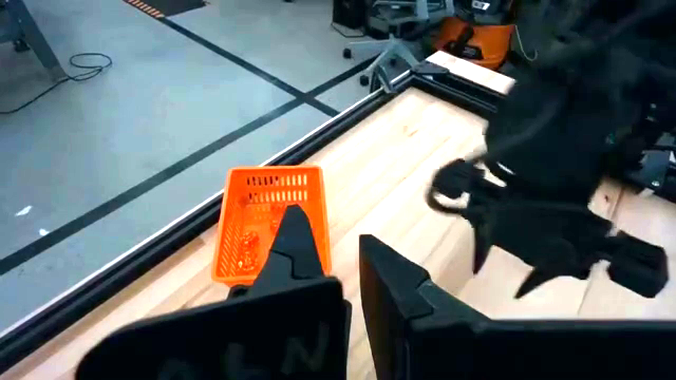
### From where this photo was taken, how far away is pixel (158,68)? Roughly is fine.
about 2.4 m

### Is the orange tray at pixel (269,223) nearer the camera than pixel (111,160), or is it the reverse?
the orange tray at pixel (269,223)

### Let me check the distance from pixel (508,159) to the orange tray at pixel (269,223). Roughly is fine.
about 0.3 m

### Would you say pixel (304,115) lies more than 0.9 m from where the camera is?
yep

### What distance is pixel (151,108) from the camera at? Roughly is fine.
about 2.0 m

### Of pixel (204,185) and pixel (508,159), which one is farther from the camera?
pixel (204,185)

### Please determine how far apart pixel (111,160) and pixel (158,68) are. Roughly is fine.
about 1.0 m

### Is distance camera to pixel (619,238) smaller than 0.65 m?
yep

